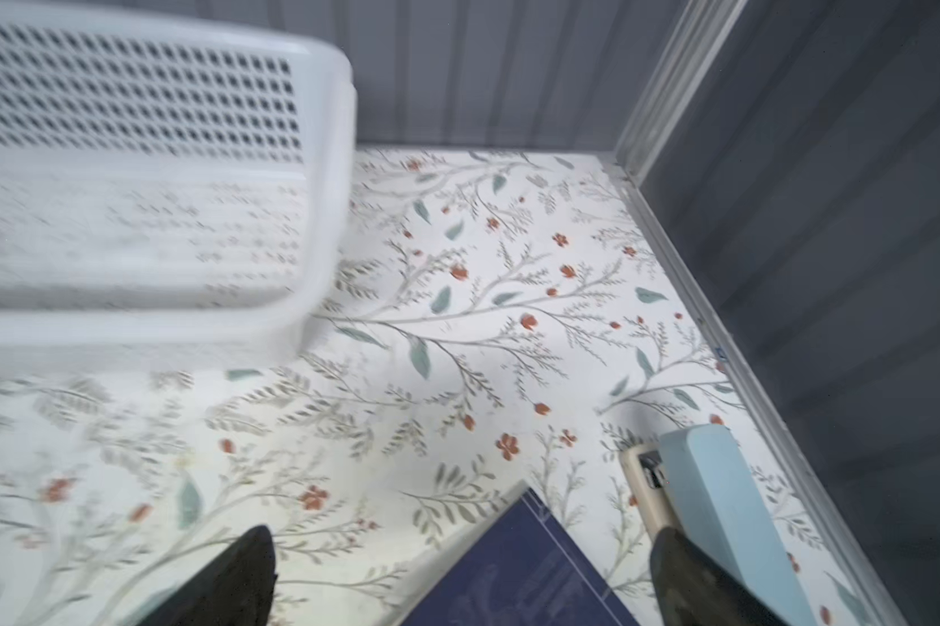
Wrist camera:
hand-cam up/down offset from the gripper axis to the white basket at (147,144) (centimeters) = up by 7.7
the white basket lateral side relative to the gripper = left
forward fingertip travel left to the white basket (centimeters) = 29.4
